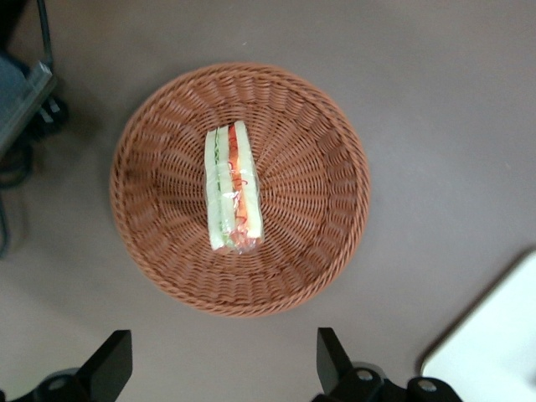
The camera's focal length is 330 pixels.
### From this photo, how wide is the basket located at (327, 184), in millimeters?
289mm.

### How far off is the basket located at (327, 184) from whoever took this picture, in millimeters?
415mm.

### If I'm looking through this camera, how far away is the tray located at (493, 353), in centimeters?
47.9cm.

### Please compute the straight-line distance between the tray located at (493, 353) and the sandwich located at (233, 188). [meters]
0.465m.

